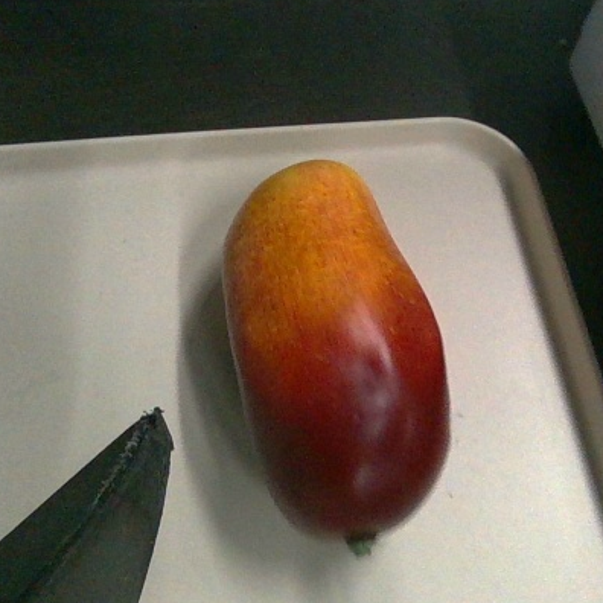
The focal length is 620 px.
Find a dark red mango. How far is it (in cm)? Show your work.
Location: (335, 350)
Opposite edges: (237, 376), (437, 326)
Span in the image = sqrt((437 - 237)^2 + (376 - 326)^2) = 206 px
True span: about 5.6 cm
Distance from the camera = focal length * true span / span in the image = 620 * 5.6 / 206 = 16.9 cm
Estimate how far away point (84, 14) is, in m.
0.291
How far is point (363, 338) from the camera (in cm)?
15.5
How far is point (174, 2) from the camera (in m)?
0.299
